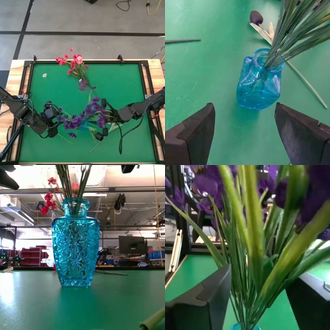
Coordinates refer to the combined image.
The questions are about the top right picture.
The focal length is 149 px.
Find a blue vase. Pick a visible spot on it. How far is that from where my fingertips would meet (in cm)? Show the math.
Where the fingertips would meet: pixel (246, 109), depth ≈ 11.0 cm
Blue vase: pixel (259, 82), depth ≈ 21.7 cm
Forward = object depth - fingertip depth = 21.7 - 11.0 = 10.7 cm
Right of the fingertips ≈ 2.8 cm
Down from the fingertips ≈ -2.1 cm
Straight-line distance = √(forward² + right² + down²) = √(10.7² + 2.8² + (-2.1)²) = 11.3 cm
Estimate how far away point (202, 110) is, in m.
0.092
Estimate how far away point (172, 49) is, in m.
0.369
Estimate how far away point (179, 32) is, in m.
0.404
